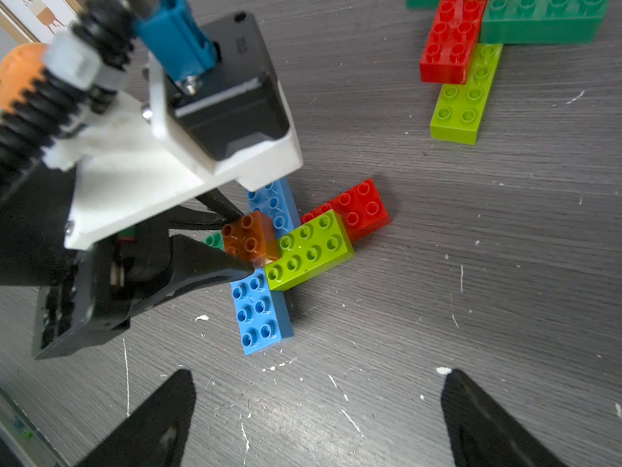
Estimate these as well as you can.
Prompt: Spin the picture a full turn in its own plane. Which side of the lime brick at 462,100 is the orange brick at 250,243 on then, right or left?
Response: left

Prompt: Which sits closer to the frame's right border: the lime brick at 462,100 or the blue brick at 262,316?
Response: the lime brick

